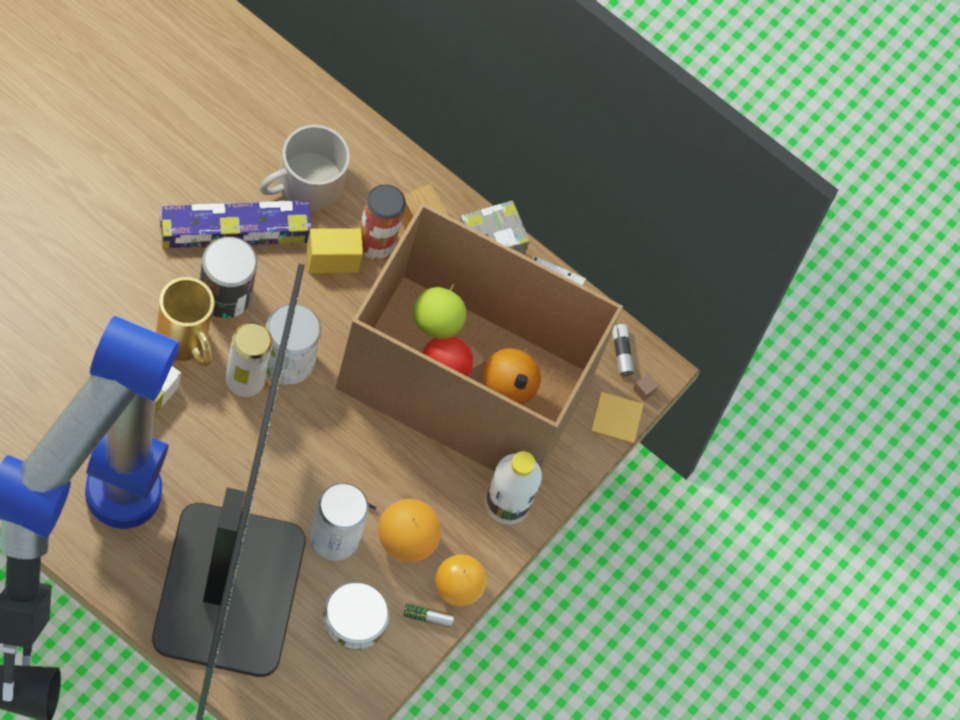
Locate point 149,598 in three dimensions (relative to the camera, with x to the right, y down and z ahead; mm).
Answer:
(-433, 313, 4571)

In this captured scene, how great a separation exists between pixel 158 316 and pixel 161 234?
16.6cm

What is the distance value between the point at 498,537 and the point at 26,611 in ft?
2.36

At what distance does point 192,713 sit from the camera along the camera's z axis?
5283 mm

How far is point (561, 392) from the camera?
4.77 metres

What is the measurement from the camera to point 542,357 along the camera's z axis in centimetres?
479.0

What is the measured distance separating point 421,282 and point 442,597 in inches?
18.30

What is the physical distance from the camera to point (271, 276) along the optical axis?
478.6cm

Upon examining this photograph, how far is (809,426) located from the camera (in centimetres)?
562.5

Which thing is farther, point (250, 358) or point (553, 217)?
point (553, 217)

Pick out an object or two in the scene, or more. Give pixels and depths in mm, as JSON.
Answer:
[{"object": "monitor", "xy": [255, 576], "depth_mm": 4594}]

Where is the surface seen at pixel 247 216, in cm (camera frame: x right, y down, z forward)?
(-31.8, -19.6, 477.4)

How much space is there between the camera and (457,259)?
469.4cm

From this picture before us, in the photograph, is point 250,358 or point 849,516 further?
point 849,516

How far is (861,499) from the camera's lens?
5.58 meters

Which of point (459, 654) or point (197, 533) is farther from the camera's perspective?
point (459, 654)

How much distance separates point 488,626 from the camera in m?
5.41

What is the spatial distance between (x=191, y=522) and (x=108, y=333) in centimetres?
54.0
